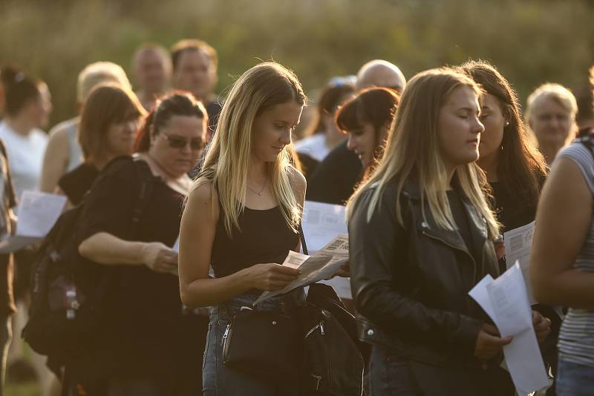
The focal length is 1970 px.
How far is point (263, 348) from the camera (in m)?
7.598
